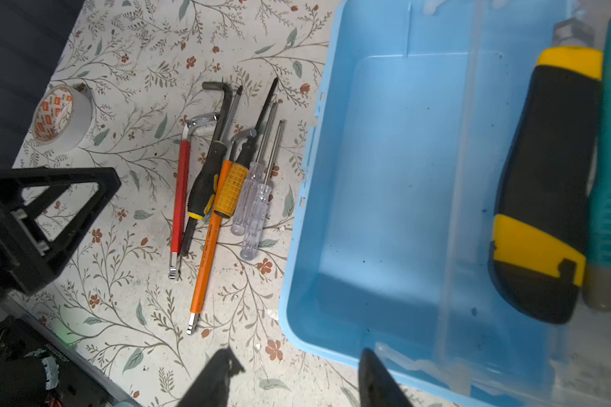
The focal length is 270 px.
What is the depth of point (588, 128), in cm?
14.1
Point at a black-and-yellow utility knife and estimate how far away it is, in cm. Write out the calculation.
Location: (546, 174)
Endpoints: (533, 317), (558, 47)
Apparent size = √((558 - 533)² + (317 - 47)²) = 271 px
Physical size ≈ 14.2 cm
Depth = focal length × physical size / apparent size = 270 × 14.2 / 271 = 14.1 cm
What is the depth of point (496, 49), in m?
0.243
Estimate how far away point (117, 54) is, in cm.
41.8
